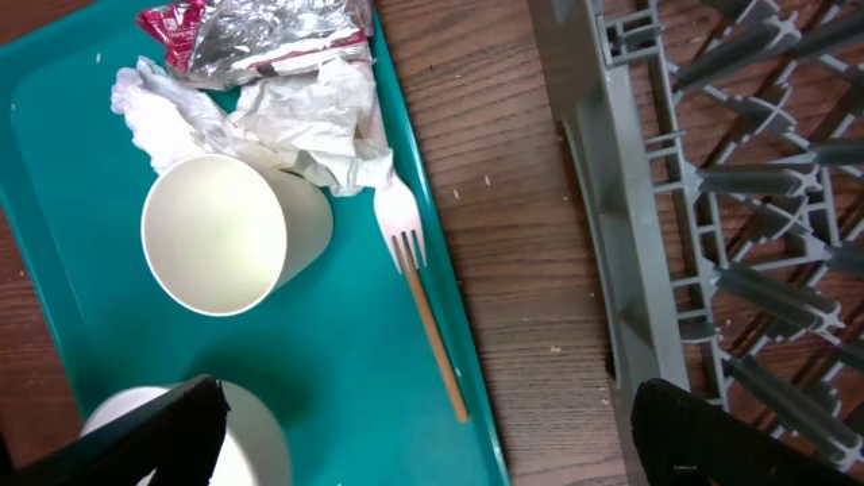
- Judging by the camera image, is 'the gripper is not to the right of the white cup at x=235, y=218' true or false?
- False.
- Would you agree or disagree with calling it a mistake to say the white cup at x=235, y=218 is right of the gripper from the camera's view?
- Agree.
